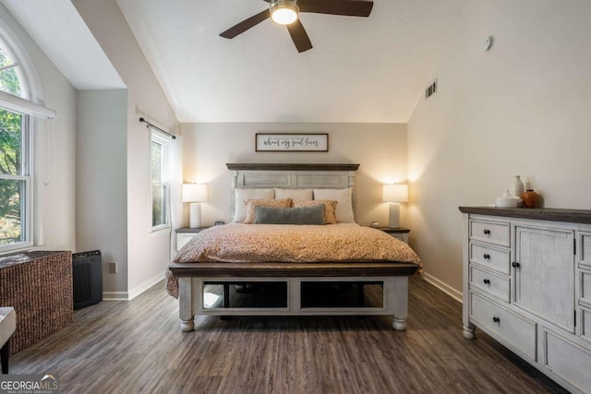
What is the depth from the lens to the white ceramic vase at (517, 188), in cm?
210.0
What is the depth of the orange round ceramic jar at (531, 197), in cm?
199.6
